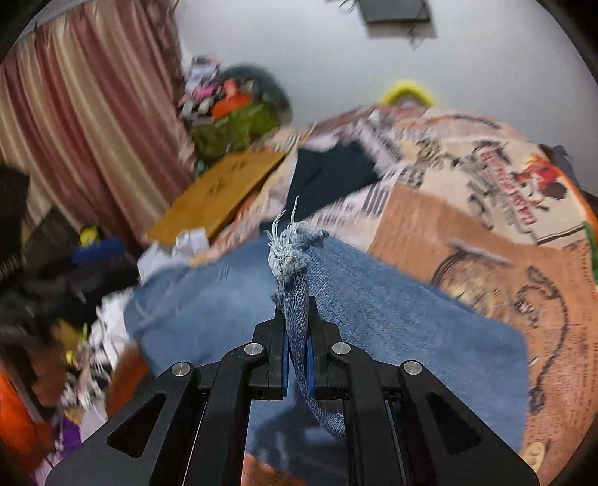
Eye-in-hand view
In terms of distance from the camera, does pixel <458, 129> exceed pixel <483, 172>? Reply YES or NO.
YES.
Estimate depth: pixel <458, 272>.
23.6 cm.
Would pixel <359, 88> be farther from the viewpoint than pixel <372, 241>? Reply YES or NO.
YES.
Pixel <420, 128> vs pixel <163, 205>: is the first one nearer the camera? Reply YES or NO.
YES.
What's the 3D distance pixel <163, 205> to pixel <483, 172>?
174.3 cm.
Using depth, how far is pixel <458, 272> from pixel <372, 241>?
12.6 cm.
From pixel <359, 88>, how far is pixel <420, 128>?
97.2 cm.
